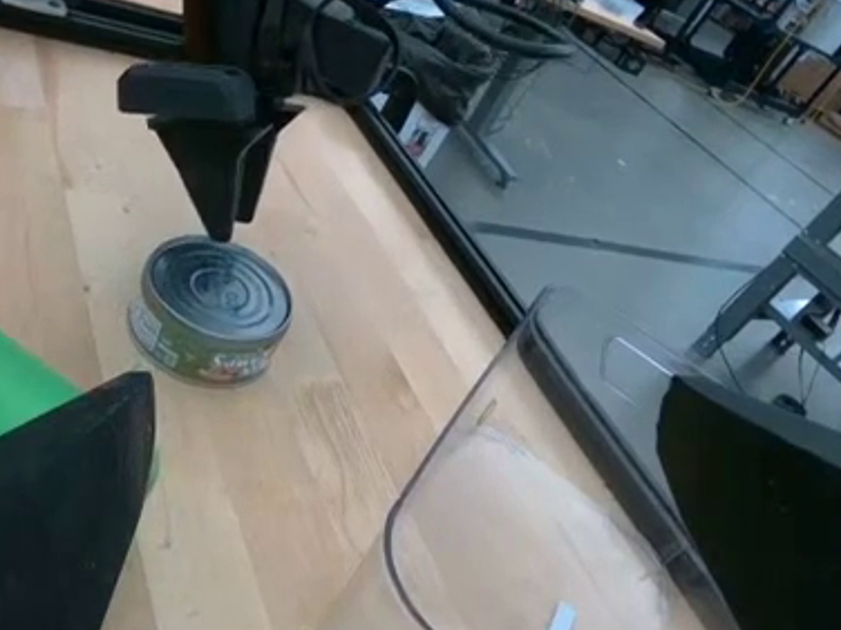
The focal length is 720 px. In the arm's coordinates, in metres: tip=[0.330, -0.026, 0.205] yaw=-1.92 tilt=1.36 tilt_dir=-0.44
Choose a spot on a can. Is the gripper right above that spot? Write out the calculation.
Can: at (211, 311)
Where the gripper would land: below the picture
Error right in the picture ≈ -0.015 m
Error up in the picture ≈ 0.220 m
Picture right, in the arm's axes = (cos(yaw), sin(yaw)) = (cos(-1.92), sin(-1.92)) = (-0.342, -0.940)
Picture up, in the arm's axes = (-sin(yaw), cos(yaw)) = (0.940, -0.342)
Move = error right × picture right + error up × picture up = -0.015 × (-0.342, -0.940) + 0.220 × (0.940, -0.342) = (0.212, -0.061) m
Goal = tip + move = (0.330, -0.026) + (0.212, -0.061) = (0.542, -0.087) m
Length of the move = √(0.212² + (-0.061)²) = 0.221 m
Lined up (within 0.02 m)? 0.221 ≥ 0.02, so no
